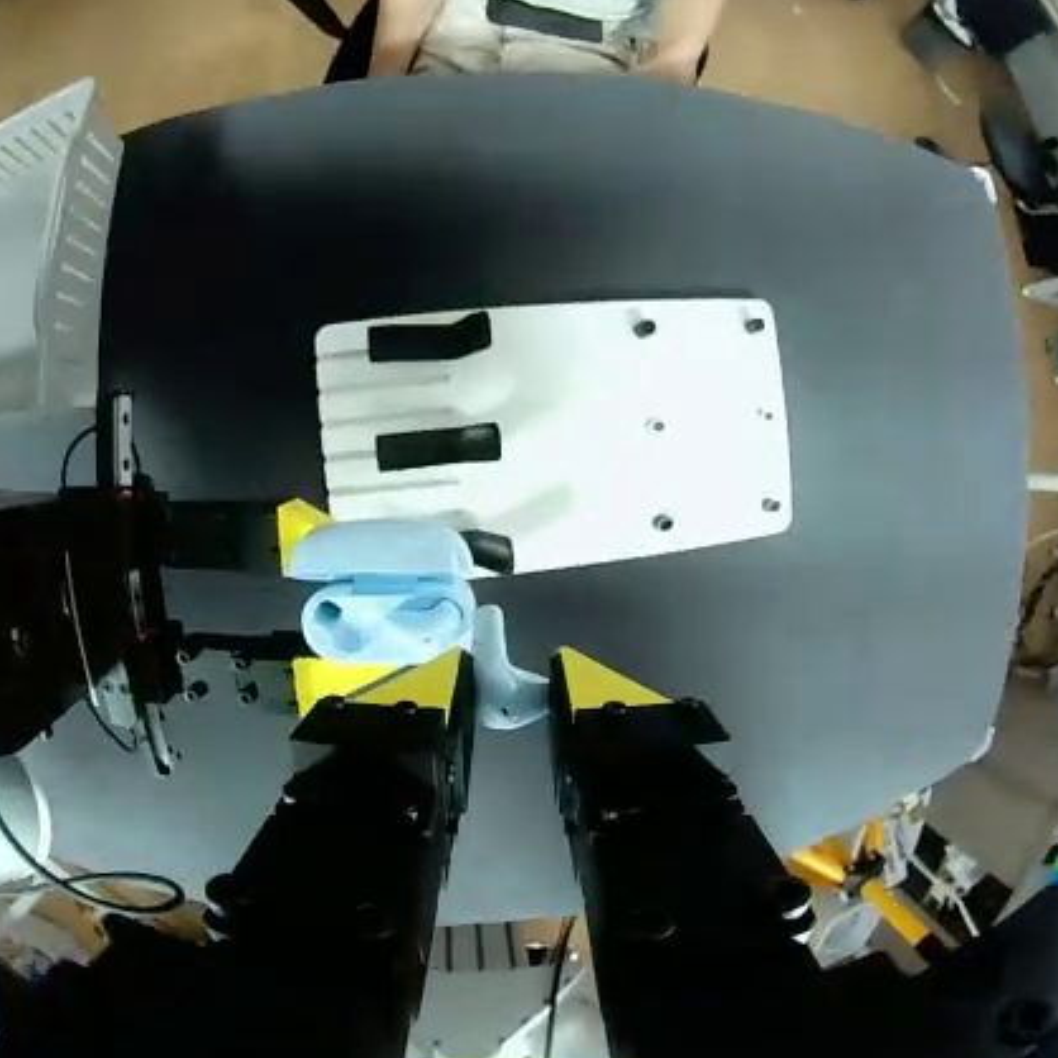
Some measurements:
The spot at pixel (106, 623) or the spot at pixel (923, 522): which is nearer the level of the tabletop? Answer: The spot at pixel (923, 522)
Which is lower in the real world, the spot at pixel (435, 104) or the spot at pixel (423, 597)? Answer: The spot at pixel (435, 104)
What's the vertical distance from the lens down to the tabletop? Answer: 32.1 centimetres
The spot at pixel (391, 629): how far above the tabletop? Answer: 18.0 centimetres
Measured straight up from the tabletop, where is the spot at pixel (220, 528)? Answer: 17.2 centimetres
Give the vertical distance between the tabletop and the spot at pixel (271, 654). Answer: 17.4 centimetres
